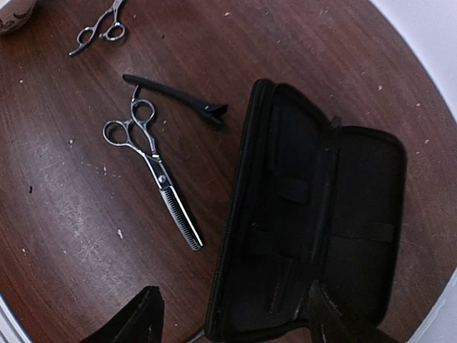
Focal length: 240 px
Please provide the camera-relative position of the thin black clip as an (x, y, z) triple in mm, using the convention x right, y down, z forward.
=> -19, -53, 219
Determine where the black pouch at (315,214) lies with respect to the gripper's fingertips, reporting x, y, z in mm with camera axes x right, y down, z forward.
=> 76, -13, 124
